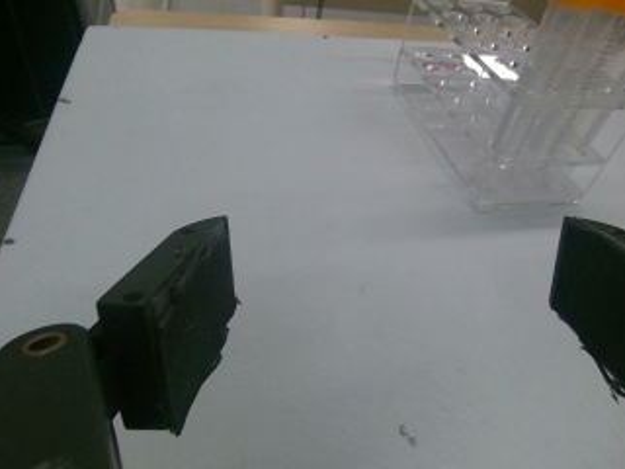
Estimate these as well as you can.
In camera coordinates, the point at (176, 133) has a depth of 11 inches.
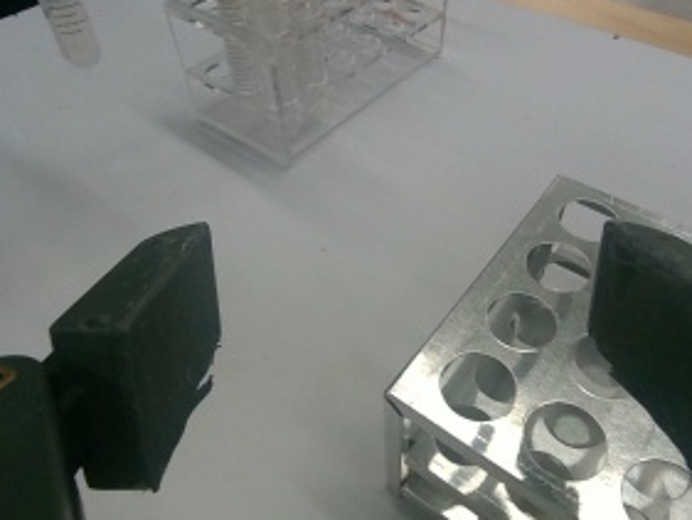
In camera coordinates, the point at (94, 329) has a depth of 3 inches.
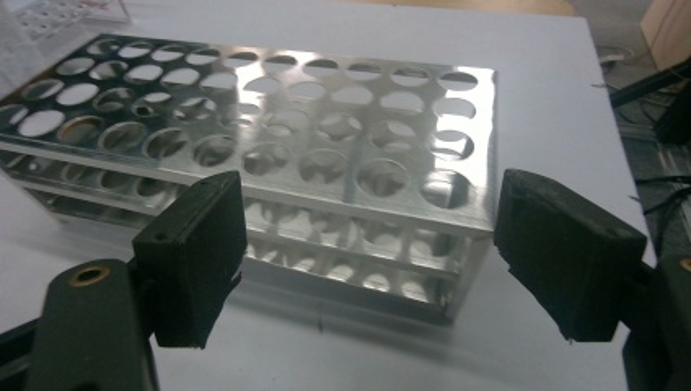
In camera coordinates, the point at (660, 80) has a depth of 48 inches.
